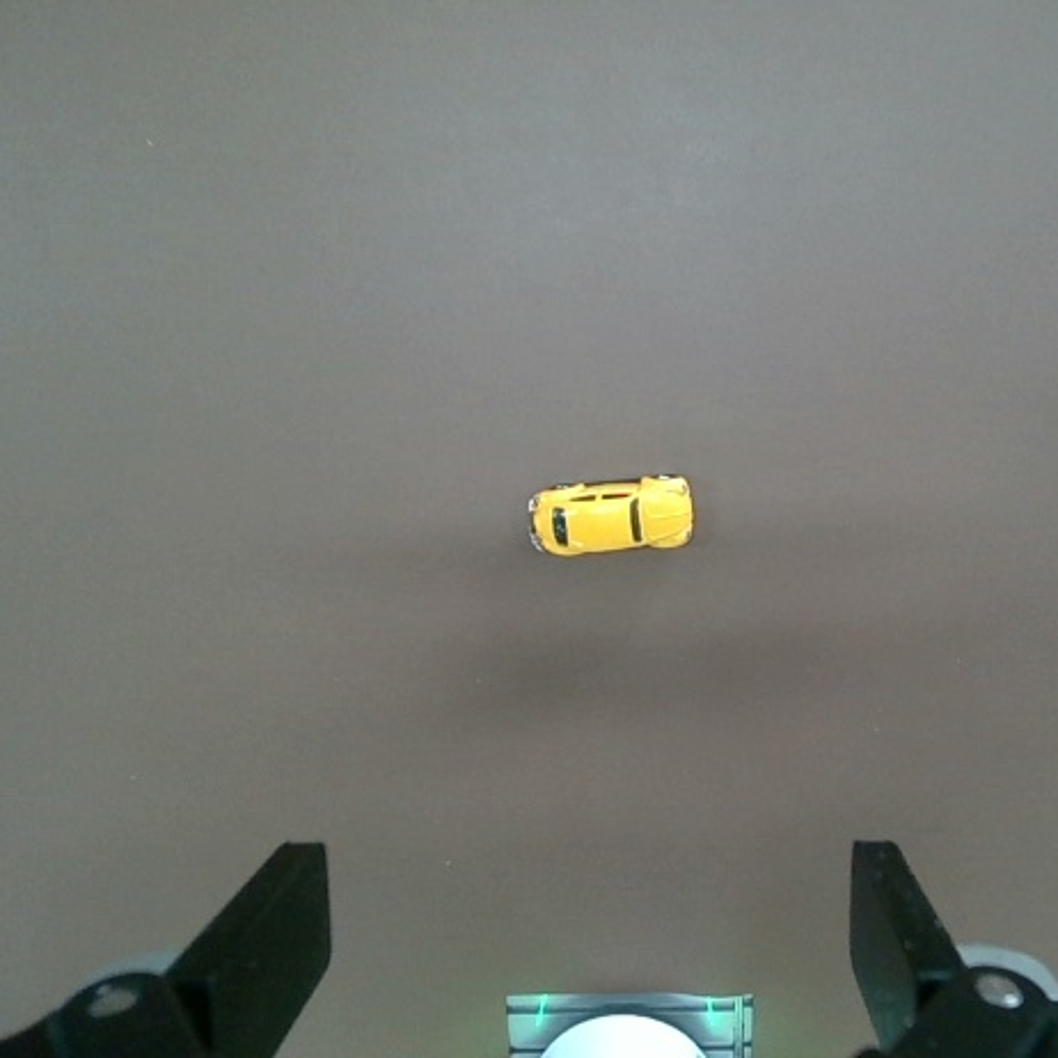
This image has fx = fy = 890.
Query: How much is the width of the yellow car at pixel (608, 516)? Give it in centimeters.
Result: Around 4.6 centimeters
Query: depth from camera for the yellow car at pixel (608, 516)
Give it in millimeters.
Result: Around 579 millimeters
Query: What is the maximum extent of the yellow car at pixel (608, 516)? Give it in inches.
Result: Around 4.2 inches
